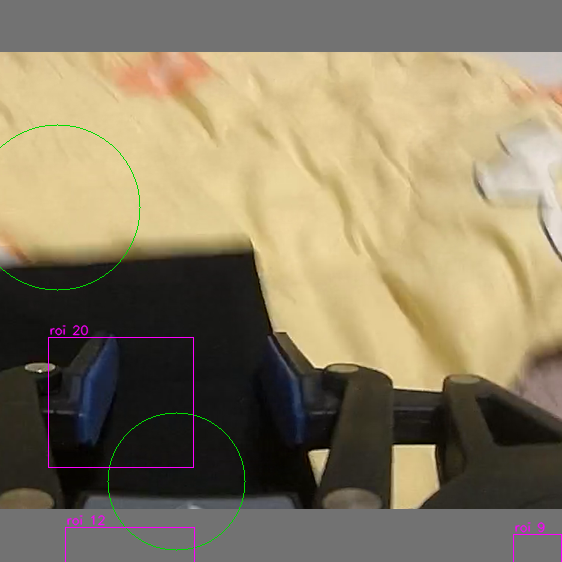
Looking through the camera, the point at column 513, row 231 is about 212 millimeters away.
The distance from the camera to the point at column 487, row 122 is 302 millimeters.
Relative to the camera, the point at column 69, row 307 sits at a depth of 188 millimeters.
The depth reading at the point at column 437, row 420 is 98 millimeters.
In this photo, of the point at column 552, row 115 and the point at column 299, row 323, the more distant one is the point at column 552, row 115.
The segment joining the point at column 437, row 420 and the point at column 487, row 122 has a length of 252 millimeters.
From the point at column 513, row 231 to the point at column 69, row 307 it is 173 millimeters.
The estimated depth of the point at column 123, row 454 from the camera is 142 millimeters.
